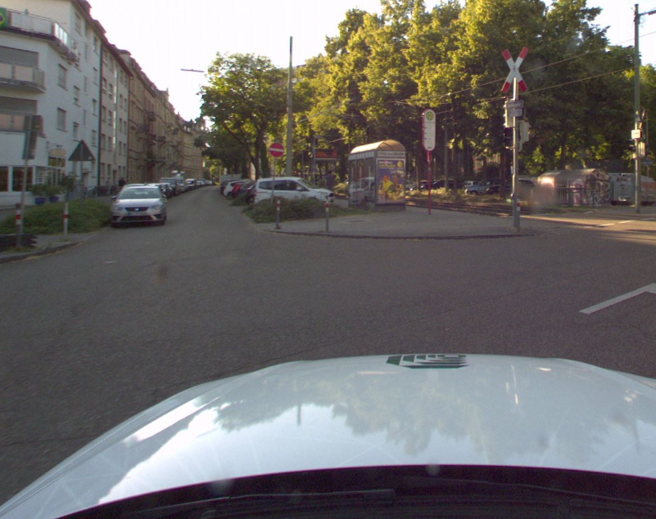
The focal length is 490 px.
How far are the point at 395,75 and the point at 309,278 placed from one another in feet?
101

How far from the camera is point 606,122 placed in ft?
96.2

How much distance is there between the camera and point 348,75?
45.1 m

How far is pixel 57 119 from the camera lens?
120 ft

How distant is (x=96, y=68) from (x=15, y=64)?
1673cm

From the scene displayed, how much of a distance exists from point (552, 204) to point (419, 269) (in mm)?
17324

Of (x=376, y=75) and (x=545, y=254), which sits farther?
(x=376, y=75)

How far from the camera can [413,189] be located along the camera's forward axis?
140 ft

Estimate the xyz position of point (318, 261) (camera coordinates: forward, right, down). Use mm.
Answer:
(8961, -86, 20)

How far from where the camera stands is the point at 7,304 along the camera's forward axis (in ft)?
22.5

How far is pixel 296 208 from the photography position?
737 inches

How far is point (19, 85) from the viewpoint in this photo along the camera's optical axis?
30.8 meters

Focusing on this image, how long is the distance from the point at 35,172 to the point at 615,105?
3498cm

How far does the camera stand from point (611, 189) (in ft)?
74.8

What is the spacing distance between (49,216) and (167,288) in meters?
11.9

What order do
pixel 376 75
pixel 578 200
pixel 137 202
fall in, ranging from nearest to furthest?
pixel 137 202
pixel 578 200
pixel 376 75

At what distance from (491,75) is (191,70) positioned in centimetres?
1771

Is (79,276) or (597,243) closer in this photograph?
(79,276)

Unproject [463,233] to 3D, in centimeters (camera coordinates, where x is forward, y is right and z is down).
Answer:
(1172, 340, -59)

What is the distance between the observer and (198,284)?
744cm

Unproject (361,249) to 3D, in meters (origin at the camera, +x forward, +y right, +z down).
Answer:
(10.23, 0.76, -0.21)

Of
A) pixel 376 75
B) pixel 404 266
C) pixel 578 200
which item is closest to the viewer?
pixel 404 266
